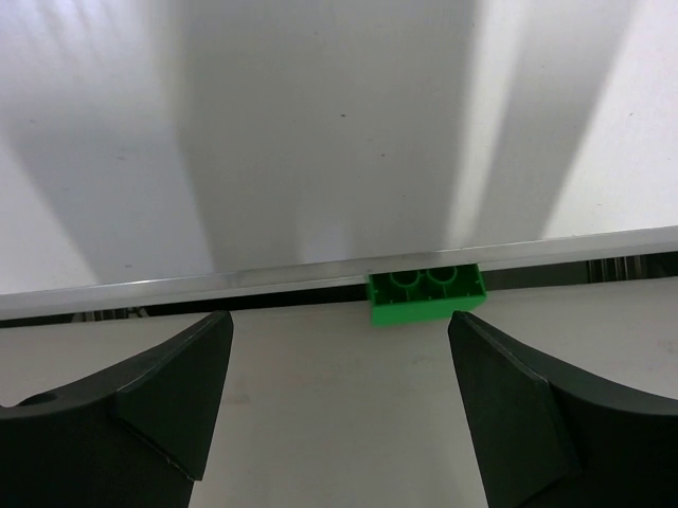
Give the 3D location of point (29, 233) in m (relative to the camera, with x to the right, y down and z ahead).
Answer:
(-0.083, -0.007, 0.108)

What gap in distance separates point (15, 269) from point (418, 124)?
118mm

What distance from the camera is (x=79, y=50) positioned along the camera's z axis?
7.8 cm

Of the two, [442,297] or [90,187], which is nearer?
[90,187]

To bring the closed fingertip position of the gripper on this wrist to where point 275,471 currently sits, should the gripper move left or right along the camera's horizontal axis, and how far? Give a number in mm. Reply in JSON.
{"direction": "left", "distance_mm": 20}

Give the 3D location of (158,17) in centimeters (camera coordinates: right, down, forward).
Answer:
(-3.4, -4.4, 7.5)

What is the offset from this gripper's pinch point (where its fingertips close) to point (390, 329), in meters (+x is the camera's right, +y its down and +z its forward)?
(0.020, 0.006, 0.016)

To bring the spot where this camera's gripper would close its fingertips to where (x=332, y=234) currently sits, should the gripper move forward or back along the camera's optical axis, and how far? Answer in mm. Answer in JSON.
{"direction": "back", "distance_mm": 32}

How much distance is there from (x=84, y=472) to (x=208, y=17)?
0.264ft

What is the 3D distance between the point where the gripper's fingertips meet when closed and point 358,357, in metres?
0.019

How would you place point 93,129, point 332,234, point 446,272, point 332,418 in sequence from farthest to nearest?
point 446,272 > point 332,418 > point 332,234 > point 93,129

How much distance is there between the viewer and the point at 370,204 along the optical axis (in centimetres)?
11.1

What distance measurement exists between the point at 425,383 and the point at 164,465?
0.295 ft

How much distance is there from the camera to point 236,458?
13.7 centimetres

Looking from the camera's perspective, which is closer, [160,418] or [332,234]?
[160,418]

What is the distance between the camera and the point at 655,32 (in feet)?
0.276

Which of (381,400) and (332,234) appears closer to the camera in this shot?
(332,234)

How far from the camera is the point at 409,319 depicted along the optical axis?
16.6 centimetres

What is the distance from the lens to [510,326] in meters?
0.163

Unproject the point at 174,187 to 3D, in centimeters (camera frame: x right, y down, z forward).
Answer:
(-4.2, -1.7, 10.2)

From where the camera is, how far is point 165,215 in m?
0.107

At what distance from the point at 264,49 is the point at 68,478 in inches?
3.16

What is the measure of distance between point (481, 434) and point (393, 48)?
0.101 metres

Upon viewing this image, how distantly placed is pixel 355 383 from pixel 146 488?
0.080 meters

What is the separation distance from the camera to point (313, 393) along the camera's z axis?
0.491 ft

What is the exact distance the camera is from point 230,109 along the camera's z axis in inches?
3.49

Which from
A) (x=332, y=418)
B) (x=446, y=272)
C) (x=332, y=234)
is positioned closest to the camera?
(x=332, y=234)
